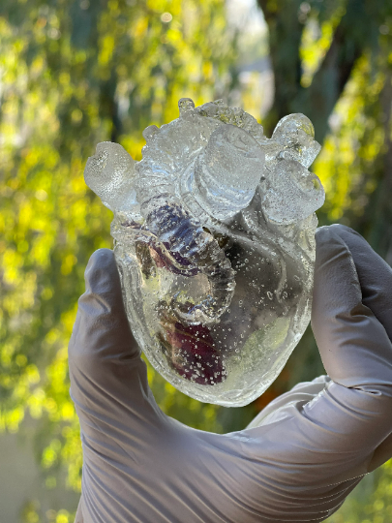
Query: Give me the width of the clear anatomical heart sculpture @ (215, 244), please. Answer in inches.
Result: 2.4 in.
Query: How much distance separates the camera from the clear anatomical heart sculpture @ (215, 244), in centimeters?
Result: 27.0 cm.
